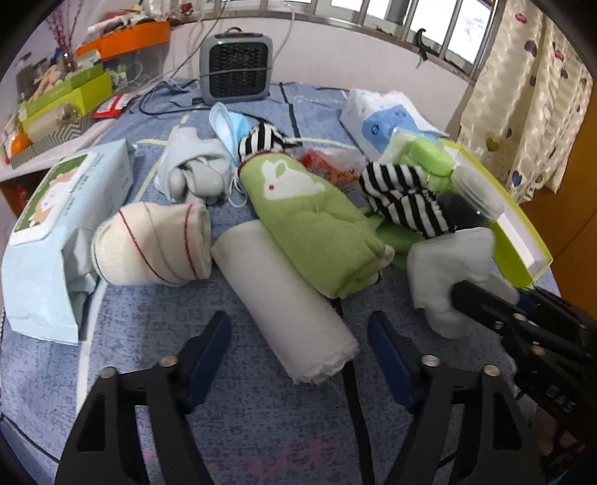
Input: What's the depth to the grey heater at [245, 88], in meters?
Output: 0.29
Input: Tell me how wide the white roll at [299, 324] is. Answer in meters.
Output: 0.03
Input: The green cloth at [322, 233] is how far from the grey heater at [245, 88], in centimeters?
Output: 32
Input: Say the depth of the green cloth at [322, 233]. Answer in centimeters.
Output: 11
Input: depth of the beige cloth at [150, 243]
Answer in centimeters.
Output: 10
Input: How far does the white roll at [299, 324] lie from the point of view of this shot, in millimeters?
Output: 104
